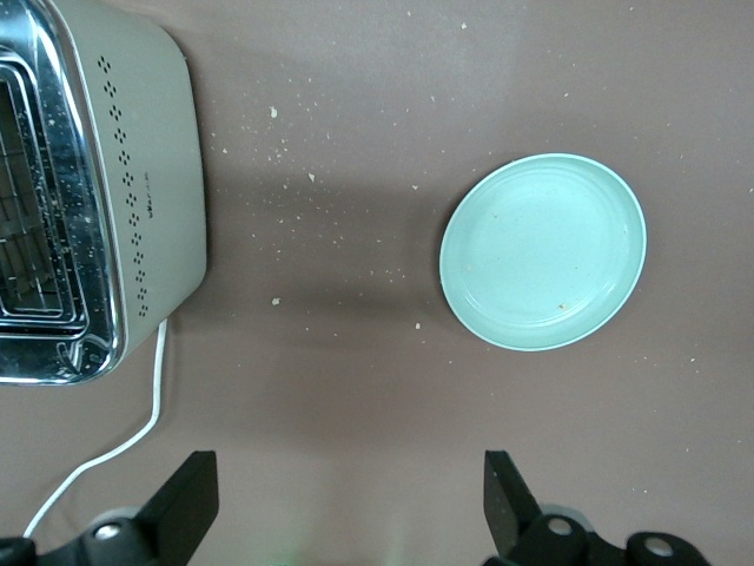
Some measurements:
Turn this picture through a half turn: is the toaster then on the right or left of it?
right

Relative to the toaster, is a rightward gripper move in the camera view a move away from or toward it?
away from

